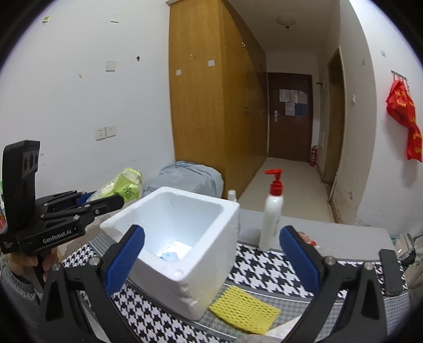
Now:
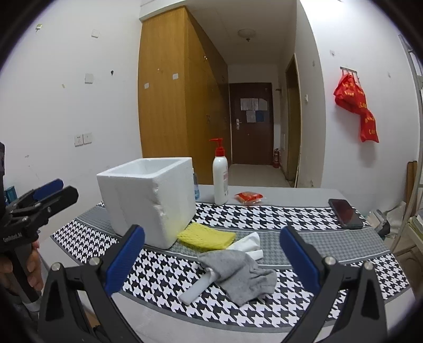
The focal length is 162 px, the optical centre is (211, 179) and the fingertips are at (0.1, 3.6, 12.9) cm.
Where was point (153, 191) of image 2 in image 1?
[182, 290]
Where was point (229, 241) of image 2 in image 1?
[272, 324]
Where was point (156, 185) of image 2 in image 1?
[186, 284]
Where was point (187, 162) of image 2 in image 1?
[232, 217]
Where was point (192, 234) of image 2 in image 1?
[228, 308]
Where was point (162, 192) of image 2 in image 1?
[196, 283]
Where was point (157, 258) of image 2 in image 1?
[183, 330]
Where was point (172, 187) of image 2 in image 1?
[210, 265]
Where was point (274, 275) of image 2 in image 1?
out of view
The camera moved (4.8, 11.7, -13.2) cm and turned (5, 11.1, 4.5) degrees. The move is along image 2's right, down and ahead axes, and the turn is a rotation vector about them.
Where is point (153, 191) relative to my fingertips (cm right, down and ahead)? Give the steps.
Same point in image 1: (182, 290)
Lens distortion: too large to triangulate
Estimated depth ≈ 25.8 cm
Right of the camera ≈ -9.7 cm
Down from the camera ≈ 1.9 cm
From the fingertips = (right, down, depth) − fingertips = (-9.7, 1.9, 25.8) − (0.1, 3.6, 12.9) = (-9.8, -1.7, 12.9) cm
Would the fingertips close on that exact spot? no
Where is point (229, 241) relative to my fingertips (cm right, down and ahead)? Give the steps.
Same point in image 1: (272, 324)
Lens distortion: too large to triangulate
Estimated depth ≈ 30.0 cm
Right of the camera ≈ 3.5 cm
Down from the camera ≈ 12.0 cm
From the fingertips = (right, down, depth) − fingertips = (3.5, 12.0, 30.0) − (0.1, 3.6, 12.9) = (3.4, 8.4, 17.1) cm
Would the fingertips close on that exact spot? no
